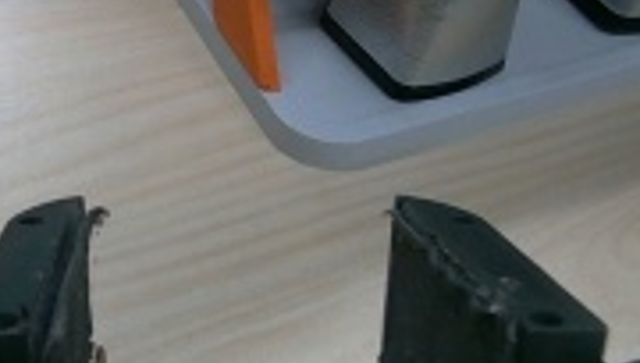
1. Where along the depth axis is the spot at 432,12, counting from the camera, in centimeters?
25.3 cm
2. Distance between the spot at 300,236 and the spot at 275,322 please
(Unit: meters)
0.032 m
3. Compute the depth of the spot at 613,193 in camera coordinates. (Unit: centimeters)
27.5 cm
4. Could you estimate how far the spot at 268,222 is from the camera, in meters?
0.238 m
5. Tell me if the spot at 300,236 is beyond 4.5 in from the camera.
yes
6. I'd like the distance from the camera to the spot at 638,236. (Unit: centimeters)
26.4 cm
